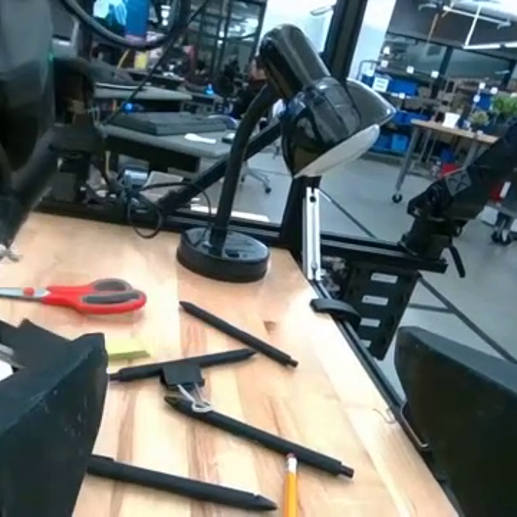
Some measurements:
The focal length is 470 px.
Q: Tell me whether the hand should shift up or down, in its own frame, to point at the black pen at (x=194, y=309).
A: down
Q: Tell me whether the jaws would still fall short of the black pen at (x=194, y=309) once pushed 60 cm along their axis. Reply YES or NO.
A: NO
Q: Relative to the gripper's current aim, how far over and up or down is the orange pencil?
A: right by 4.6 cm, down by 18.1 cm
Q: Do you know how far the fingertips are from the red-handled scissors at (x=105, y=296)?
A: 38.0 cm
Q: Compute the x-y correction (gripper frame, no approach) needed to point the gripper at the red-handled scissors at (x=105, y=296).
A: left by 11.4 cm, down by 13.7 cm
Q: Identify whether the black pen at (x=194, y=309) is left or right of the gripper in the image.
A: left
